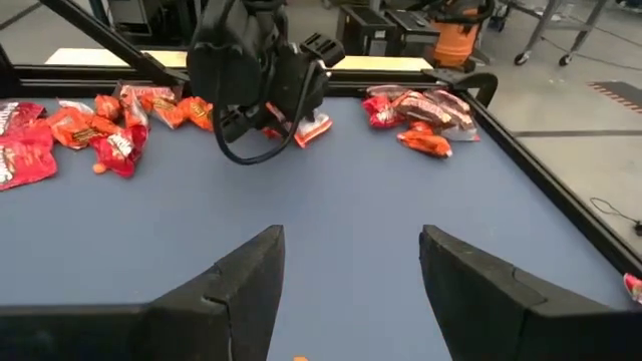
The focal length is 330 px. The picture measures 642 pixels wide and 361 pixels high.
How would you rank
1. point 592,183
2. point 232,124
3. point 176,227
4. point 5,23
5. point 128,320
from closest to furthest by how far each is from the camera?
point 128,320
point 176,227
point 232,124
point 592,183
point 5,23

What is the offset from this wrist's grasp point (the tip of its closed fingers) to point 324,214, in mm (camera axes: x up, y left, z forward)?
(-17, 9, 251)

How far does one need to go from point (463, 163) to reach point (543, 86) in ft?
10.307

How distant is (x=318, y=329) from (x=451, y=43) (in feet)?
9.804

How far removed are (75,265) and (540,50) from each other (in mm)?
4567

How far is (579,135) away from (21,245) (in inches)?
115.63

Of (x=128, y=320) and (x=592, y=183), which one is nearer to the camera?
(x=128, y=320)

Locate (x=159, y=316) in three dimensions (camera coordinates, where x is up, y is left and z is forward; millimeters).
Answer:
(-16, 19, 38)

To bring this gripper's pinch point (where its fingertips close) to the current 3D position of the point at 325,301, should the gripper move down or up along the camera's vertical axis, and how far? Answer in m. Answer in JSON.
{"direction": "down", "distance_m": 0.087}

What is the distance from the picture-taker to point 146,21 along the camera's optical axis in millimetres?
2277

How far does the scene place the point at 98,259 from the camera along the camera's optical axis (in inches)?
11.46

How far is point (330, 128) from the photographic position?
48.5 centimetres

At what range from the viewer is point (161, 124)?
449 millimetres

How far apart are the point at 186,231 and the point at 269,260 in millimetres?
271

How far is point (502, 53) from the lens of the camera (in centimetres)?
344.2

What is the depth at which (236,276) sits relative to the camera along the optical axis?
68mm

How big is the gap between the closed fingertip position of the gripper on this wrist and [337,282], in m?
0.204

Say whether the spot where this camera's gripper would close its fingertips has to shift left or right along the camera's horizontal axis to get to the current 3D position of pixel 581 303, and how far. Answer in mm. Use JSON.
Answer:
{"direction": "right", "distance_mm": 38}

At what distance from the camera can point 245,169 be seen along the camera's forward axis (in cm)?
40.0

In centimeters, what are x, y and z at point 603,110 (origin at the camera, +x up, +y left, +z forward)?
(58.8, -231.7, 265.0)

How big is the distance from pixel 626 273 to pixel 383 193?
26.2 cm

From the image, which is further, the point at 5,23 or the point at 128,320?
the point at 5,23

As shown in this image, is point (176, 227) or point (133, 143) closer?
point (176, 227)

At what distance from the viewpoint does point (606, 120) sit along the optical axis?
2.517 metres

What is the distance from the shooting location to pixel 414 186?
0.411m

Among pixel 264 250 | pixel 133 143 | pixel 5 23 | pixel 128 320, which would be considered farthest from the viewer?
pixel 5 23

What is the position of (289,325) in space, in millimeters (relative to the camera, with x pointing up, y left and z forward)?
(-118, 28, 266)
